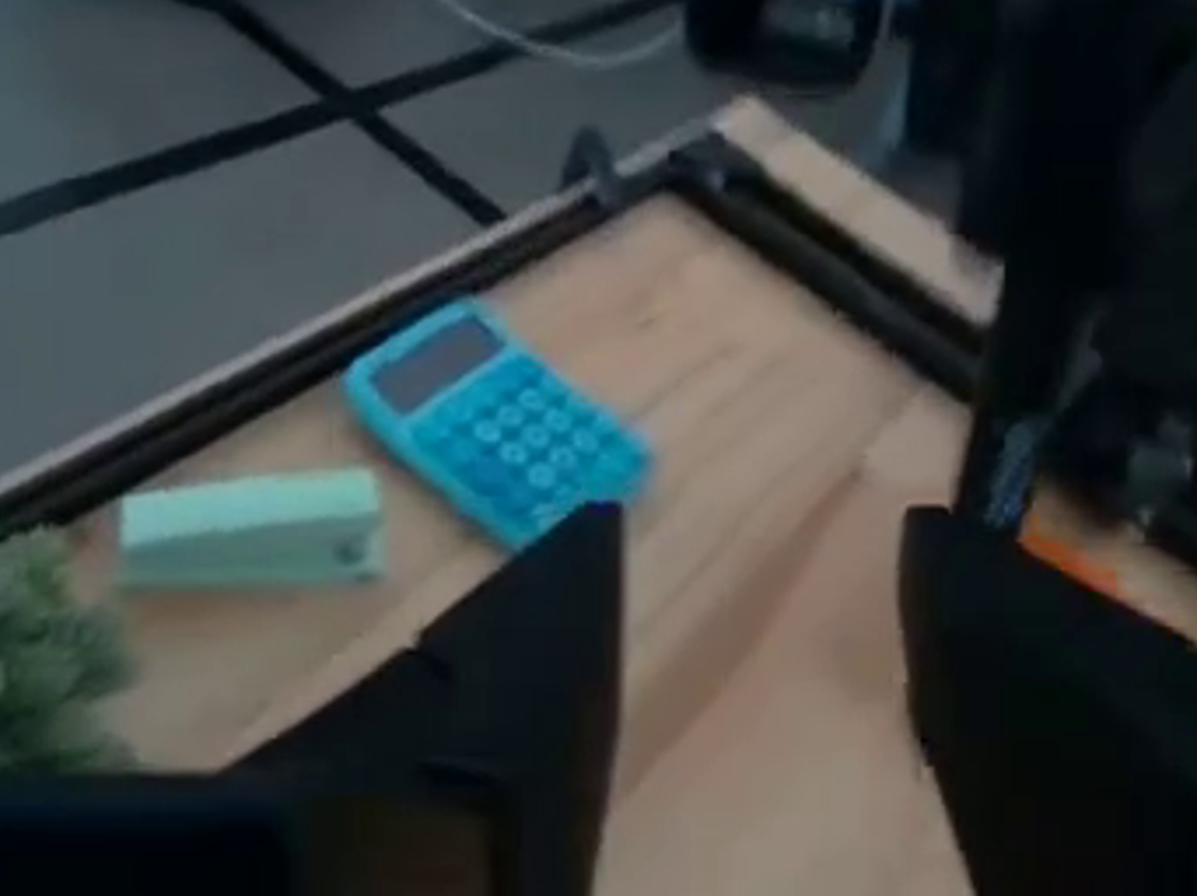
- How big is the mint-green block along its longest side? Measure in m.
= 0.110
- How wide does the hand have to open to take the mint-green block? Measure in m.
= 0.052
